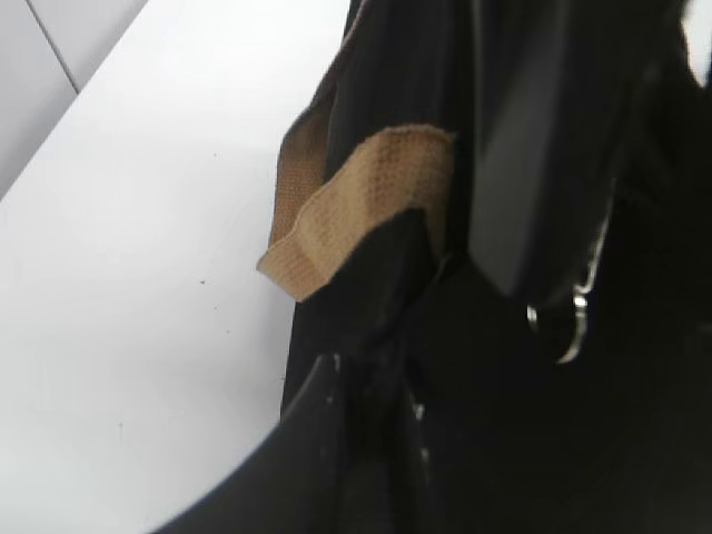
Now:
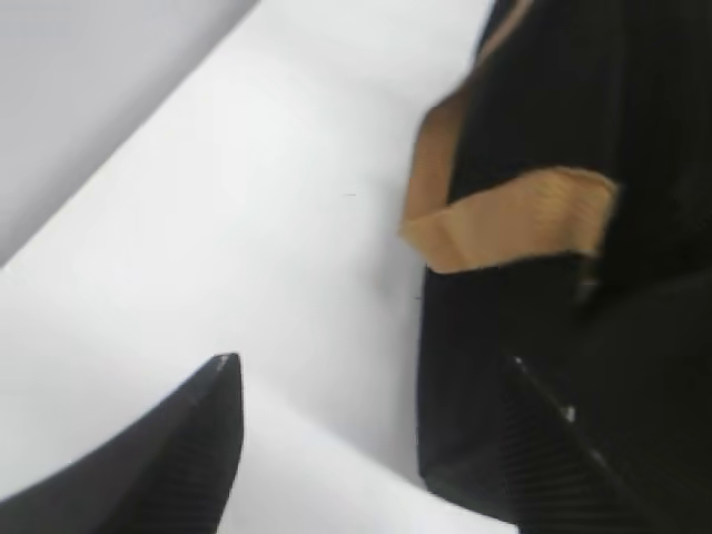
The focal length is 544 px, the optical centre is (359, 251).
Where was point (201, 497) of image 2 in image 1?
on the gripper
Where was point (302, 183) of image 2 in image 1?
[156, 271]
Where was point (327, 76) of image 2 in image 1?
[162, 155]
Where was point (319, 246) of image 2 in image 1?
[189, 333]
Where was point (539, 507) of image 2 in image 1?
on the gripper
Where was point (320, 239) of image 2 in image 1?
[189, 326]
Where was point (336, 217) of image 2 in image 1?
[202, 297]
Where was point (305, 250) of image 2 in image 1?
[174, 343]
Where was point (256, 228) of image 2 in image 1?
[113, 335]
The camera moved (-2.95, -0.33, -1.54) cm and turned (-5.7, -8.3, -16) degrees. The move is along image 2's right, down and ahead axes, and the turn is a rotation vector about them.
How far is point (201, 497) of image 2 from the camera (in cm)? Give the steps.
Same point in image 1: it moves with the camera, so can't triangulate
Depth by eye ≈ 9.4 cm
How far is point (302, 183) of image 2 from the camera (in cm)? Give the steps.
Same point in image 1: (156, 271)
Lens distortion: small
Without the rotation = (156, 271) rotated by (5.7, 8.3, 16) degrees = (250, 174)
Shift in x = 250 − 302 = -52 px
Pixels from centre = 250 − 359 = -109 px
Depth = (focal length × move right − pixels from centre × move ahead) ÷ shift = (544 × (-2.95) − (-109) × (-1.54)) ÷ (-52) = (-1604.8 − 167.86) ÷ (-52) = -1772.66 ÷ (-52) = 34.1 cm
